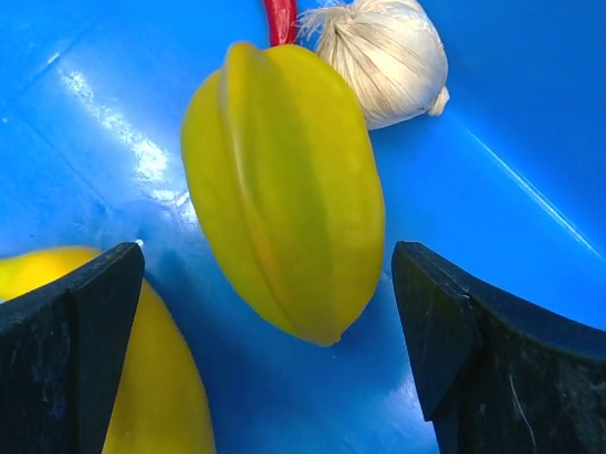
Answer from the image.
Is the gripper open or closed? The gripper is open.
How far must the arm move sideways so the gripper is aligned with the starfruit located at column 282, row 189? 0.5 cm to the right.
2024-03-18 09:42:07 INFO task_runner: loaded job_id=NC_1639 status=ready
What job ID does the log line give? NC_1639
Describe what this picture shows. A yellow-green starfruit lies on a shiny blue surface near a garlic bulb, part of something red and another yellow item, with two black gripper fingers in the foreground.
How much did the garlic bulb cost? Can't tell from the photo.
